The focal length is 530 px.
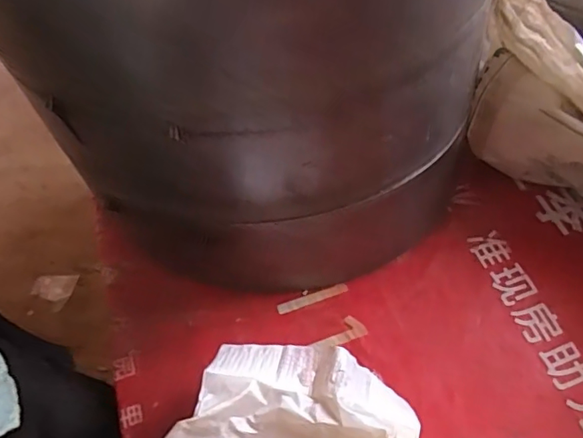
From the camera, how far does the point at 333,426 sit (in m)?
0.525

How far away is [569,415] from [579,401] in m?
0.022

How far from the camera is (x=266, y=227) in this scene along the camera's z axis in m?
0.614

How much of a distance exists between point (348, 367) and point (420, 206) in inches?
9.24

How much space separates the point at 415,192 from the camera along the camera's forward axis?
2.125ft

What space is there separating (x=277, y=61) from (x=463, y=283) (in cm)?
40.0

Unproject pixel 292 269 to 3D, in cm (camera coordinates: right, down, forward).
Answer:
(0.5, 6.5, 68.5)

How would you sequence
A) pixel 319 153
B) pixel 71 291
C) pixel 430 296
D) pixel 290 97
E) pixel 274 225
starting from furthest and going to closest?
pixel 71 291, pixel 430 296, pixel 274 225, pixel 319 153, pixel 290 97

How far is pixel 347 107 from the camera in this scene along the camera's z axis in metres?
0.495

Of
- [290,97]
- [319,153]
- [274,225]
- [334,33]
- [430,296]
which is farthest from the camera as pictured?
[430,296]

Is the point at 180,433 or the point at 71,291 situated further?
the point at 71,291

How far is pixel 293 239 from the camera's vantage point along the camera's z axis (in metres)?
0.633

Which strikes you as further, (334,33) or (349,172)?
(349,172)

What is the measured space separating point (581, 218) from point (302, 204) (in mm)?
424

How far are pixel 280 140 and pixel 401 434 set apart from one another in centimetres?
31.8

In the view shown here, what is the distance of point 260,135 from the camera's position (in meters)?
0.510

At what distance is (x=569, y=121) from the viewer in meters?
0.599

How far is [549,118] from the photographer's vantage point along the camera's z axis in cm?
61.2

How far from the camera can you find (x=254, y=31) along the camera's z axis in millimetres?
420

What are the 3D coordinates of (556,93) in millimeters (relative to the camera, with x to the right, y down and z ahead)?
(322, -154, 608)

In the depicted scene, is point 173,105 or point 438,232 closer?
point 173,105

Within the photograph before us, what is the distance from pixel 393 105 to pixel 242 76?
0.488 ft

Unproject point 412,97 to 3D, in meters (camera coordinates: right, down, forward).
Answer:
(0.122, -0.119, 0.524)
